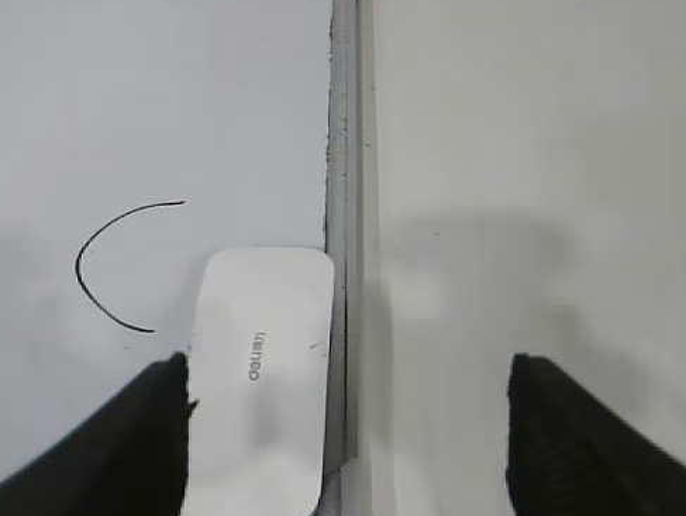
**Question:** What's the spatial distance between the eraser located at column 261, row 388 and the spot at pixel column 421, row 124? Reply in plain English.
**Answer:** Estimated: 21.4cm.

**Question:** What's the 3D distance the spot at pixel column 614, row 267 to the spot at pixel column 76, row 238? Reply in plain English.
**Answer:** Close to 28.7cm.

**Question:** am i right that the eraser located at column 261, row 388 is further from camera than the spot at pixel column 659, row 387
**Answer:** No.

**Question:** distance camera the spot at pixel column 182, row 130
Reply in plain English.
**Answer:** I'd estimate 41.7cm.

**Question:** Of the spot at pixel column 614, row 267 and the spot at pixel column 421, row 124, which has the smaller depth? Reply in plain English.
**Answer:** Looks like the spot at pixel column 614, row 267.

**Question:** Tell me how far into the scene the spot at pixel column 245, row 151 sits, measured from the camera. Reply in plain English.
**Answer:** Somewhere near 40.5cm.

